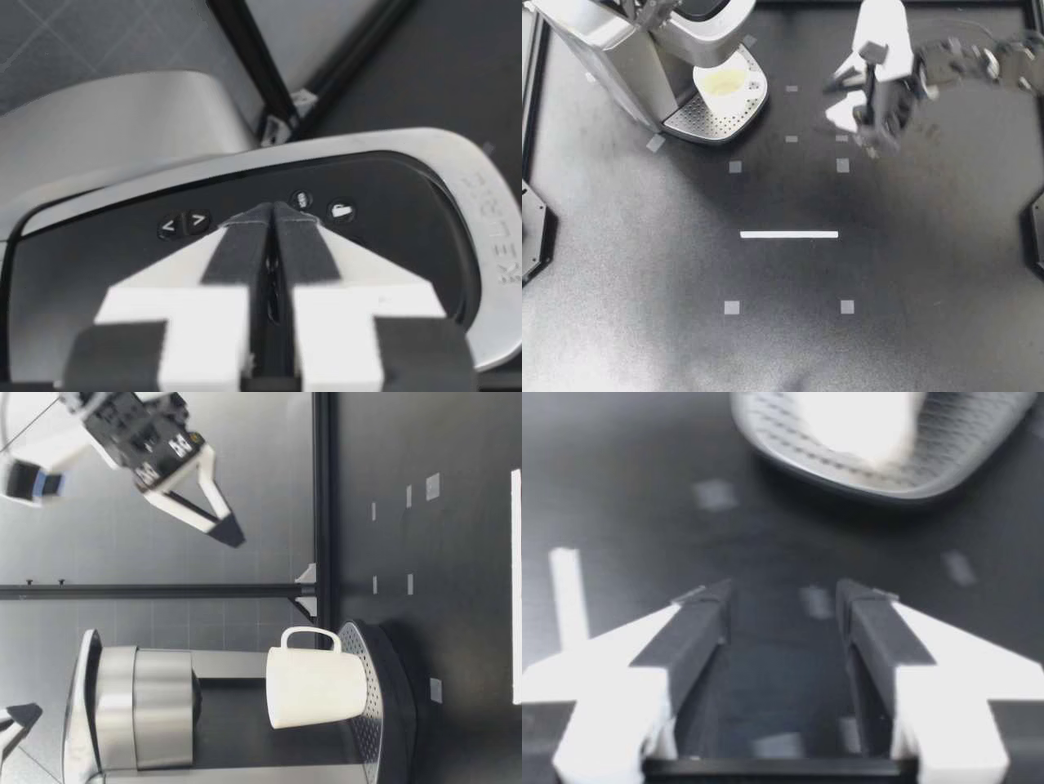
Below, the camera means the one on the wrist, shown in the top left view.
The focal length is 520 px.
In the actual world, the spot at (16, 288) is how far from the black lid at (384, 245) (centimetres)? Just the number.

14.6

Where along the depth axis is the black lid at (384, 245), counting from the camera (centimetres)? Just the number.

18.8

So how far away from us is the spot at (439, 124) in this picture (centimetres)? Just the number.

49.6

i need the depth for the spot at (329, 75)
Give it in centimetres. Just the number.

53.9

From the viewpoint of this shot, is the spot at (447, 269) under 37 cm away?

Yes.

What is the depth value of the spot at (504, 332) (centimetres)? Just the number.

17.7

